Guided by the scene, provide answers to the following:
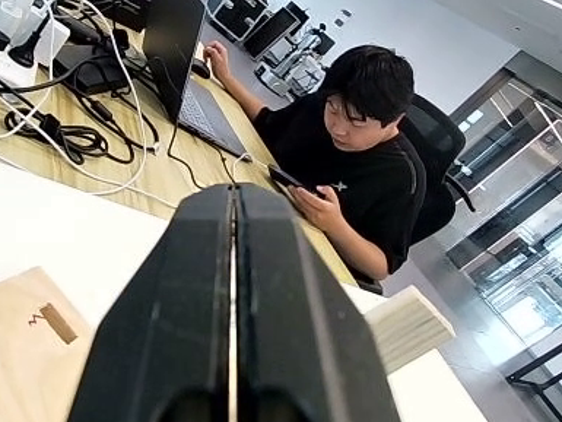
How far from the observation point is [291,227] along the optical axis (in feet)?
0.259

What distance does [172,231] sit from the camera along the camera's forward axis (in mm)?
77

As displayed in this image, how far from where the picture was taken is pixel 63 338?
33.2 cm

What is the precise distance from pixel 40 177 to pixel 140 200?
0.152 metres

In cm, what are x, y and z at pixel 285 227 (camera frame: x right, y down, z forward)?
(0.1, 0.3, 7.9)

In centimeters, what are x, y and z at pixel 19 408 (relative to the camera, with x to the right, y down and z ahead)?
(-16.4, 12.4, 27.1)

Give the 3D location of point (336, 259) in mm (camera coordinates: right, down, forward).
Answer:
(121, 105, 1006)

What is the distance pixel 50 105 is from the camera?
584 mm

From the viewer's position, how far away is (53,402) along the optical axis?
0.288 meters

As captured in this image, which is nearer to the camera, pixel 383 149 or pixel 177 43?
pixel 177 43

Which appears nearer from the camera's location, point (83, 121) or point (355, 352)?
point (355, 352)

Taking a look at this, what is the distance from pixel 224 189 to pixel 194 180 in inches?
27.03

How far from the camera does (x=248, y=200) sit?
88mm

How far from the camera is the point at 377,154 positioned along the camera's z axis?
1110 millimetres

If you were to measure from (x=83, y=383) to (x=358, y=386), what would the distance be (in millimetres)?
35

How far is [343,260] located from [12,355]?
0.838 m

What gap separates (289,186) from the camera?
3.501 ft

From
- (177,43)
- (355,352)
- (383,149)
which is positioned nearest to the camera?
(355,352)

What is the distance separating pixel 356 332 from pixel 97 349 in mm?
36

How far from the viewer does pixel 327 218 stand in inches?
40.32

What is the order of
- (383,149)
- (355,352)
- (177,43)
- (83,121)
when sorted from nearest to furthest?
(355,352) < (83,121) < (177,43) < (383,149)

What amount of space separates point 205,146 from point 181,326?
87.9 centimetres
